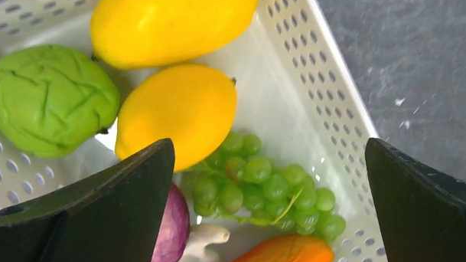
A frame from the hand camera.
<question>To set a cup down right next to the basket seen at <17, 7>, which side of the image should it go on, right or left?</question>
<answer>left</answer>
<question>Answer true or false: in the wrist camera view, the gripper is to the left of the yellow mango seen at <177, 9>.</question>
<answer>false</answer>
